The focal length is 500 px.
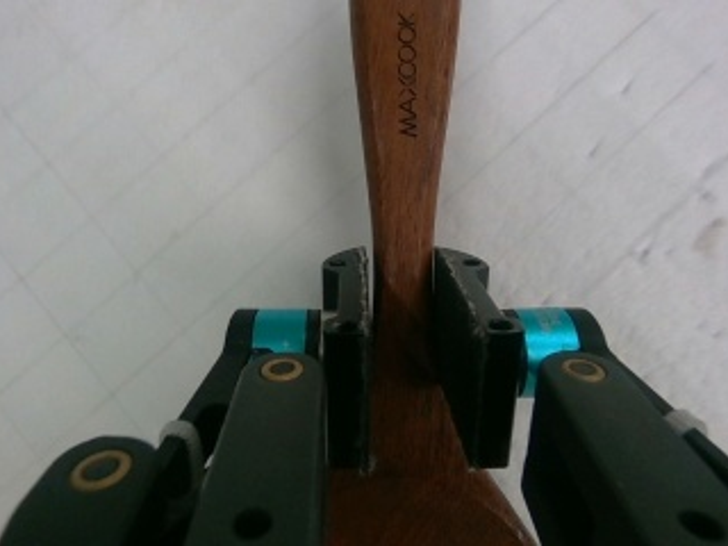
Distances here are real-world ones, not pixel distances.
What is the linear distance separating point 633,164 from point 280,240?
0.090 meters

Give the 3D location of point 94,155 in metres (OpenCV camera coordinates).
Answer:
(-0.071, -0.031, 0.128)

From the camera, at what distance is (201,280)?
0.123 metres

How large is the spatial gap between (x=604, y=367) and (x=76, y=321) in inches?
4.68

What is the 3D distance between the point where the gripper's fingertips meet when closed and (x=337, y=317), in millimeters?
36

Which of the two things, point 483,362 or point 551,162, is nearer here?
point 483,362

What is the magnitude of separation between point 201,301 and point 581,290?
0.093 m

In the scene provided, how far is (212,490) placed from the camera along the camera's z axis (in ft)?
0.157

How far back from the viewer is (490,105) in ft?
0.419

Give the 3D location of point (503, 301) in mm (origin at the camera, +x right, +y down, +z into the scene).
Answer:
(34, 7, 121)

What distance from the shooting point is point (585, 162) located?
4.94 inches

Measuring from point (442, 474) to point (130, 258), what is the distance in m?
0.091

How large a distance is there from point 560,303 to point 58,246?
12.8 centimetres

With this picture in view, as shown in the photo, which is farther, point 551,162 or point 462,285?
point 551,162

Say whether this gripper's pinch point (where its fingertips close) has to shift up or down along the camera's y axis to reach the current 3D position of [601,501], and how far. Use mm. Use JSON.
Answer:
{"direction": "down", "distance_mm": 17}

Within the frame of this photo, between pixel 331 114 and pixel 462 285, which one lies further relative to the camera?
pixel 331 114

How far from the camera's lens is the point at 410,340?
95mm

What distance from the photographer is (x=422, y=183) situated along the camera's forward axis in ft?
0.294

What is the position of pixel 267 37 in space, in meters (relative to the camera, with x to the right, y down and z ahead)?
(-0.026, -0.063, 0.131)

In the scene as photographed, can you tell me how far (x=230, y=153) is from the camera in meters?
0.127

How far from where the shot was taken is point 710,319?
0.120m

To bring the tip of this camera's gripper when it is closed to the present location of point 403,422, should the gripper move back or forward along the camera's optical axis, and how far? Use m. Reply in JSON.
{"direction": "back", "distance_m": 0.020}

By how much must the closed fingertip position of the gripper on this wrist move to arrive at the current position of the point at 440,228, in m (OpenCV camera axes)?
(0.013, -0.017, 0.011)

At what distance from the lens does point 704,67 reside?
0.128m

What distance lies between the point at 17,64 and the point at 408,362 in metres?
0.133
